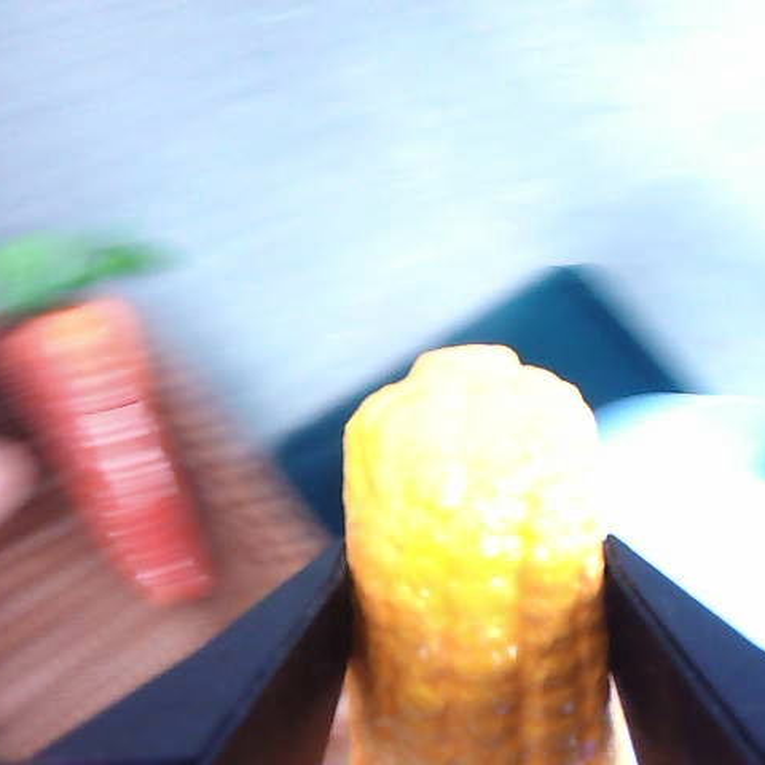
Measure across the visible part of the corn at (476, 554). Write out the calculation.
True size ≈ 3.7 cm
Opposite edges: (347, 557), (602, 553)
Apparent size = √((602 - 347)² + (557 - 553)²) = 255 px
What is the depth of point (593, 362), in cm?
48.9
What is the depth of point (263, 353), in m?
0.423
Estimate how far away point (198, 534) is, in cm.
34.3
